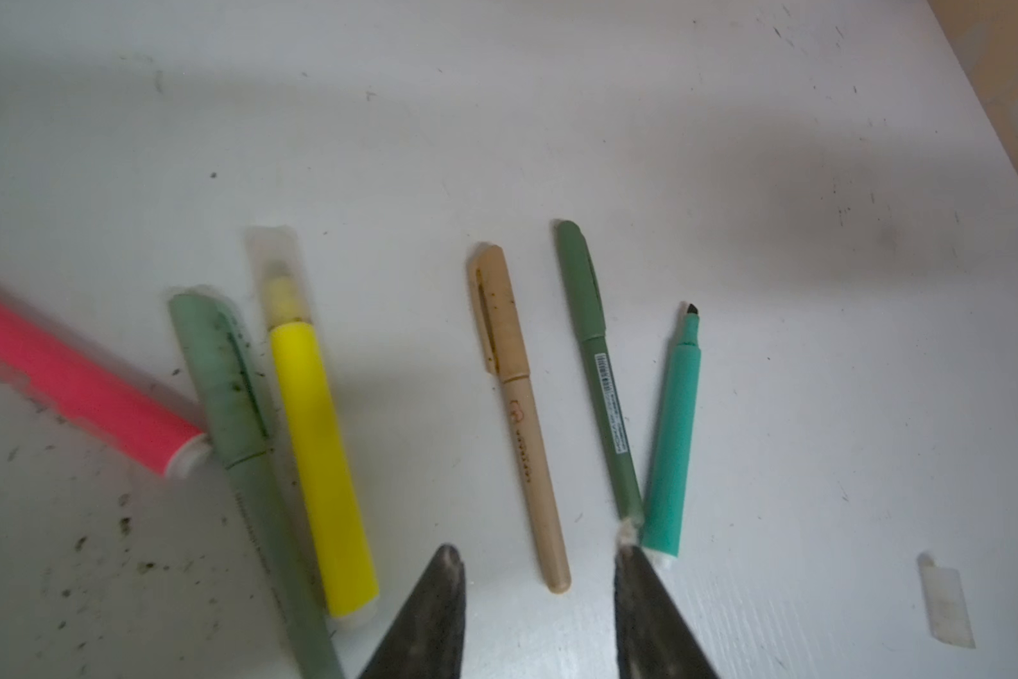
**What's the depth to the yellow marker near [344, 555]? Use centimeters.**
14.4 cm

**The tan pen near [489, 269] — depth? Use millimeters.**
191 mm

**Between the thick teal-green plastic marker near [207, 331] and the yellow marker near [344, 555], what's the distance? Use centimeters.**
8.7 cm

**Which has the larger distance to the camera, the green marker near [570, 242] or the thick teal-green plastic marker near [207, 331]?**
The green marker

